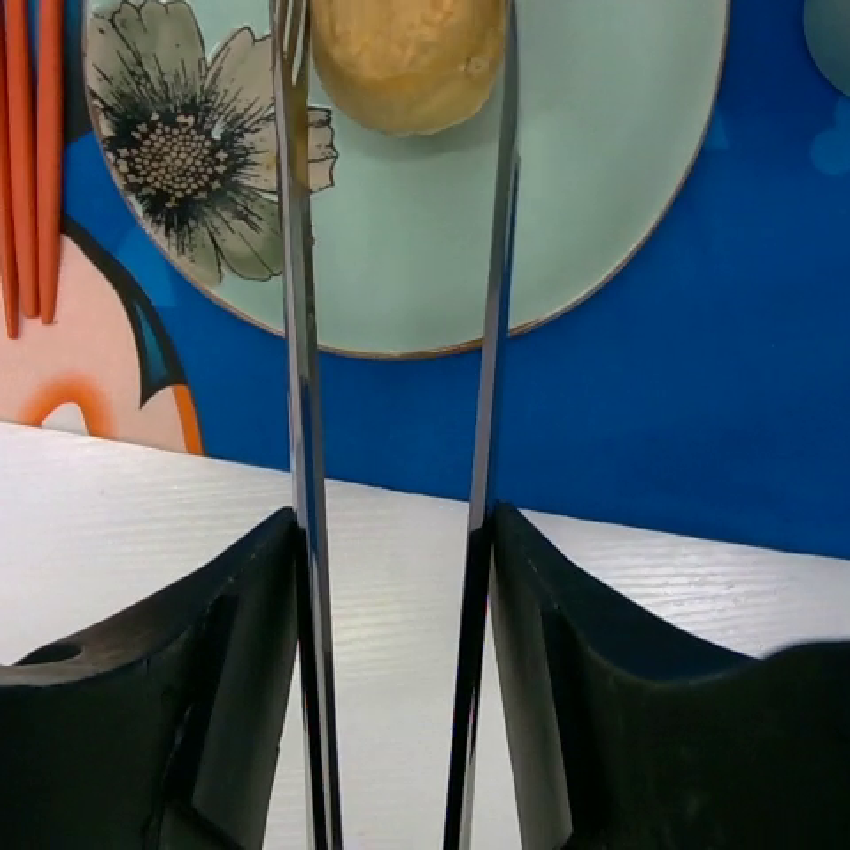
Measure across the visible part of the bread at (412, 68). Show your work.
Real size ≈ 5.0 cm
Edge pixels: (316, 68), (498, 68)
Apparent size = 498 - 316 = 182 px
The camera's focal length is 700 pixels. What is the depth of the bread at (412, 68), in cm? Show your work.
Depth = focal length · real size / apparent size = 700 · 5.0 / 182 = 19.2 cm
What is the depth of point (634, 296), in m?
0.229
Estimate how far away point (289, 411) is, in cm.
24.3
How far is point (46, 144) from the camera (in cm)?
24.2
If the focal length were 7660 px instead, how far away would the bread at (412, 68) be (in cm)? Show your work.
Depth = focal length · real size / apparent size = 7660 · 5.0 / 182 = 210.4 cm
